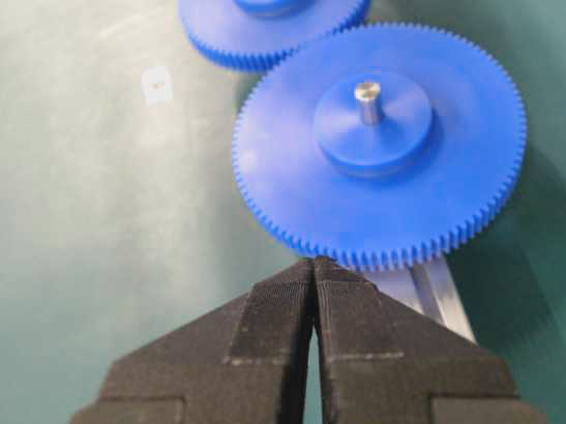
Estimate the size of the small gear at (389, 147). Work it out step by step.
Actual size: about 14.5 cm
Endpoints: (233, 147), (524, 147)
Size in pixels = 524 - 233 = 291 px
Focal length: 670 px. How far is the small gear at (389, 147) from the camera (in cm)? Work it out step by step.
Distance = focal length * actual size / size in pixels = 670 * 14.5 / 291 = 33.4 cm
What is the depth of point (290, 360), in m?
0.116
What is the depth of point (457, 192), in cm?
31.4
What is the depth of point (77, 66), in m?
0.483
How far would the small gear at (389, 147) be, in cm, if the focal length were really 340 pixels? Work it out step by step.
Distance = focal length * actual size / size in pixels = 340 * 14.5 / 291 = 16.9 cm
